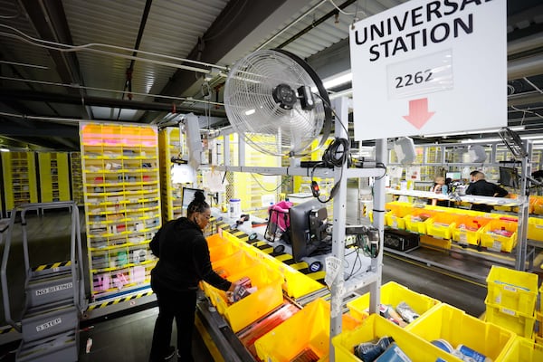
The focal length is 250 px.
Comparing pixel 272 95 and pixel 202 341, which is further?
pixel 202 341

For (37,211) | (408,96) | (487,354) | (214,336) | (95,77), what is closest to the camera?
(408,96)

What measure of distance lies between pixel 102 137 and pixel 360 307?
4.21m

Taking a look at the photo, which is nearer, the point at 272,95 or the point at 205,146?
the point at 272,95

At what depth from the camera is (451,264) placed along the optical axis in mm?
5070

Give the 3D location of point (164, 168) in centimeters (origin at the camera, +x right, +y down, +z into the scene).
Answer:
(-243, -28, 558)

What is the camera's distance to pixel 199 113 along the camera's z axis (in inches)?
208

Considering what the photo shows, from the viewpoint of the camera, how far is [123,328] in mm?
3385

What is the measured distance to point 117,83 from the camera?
4.63m

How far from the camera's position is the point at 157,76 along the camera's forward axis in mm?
4289

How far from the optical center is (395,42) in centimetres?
111

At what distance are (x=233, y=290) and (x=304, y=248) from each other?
862 millimetres

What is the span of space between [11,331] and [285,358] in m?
3.73

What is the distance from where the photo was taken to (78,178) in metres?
10.8

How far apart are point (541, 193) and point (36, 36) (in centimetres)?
1462

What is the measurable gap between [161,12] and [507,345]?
11.8 ft

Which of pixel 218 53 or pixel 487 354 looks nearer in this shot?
pixel 487 354

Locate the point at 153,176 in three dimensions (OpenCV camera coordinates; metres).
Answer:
(-2.09, -0.09, 4.36)

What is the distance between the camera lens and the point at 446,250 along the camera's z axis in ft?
18.3

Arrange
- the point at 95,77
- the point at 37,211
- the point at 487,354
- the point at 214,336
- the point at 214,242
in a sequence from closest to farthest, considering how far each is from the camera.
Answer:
the point at 487,354 < the point at 214,336 < the point at 214,242 < the point at 95,77 < the point at 37,211

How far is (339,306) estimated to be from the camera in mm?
1236

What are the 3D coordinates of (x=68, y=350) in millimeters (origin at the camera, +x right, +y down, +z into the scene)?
(-2256, 1884, 2732)

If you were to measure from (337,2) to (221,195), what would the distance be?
3067 mm
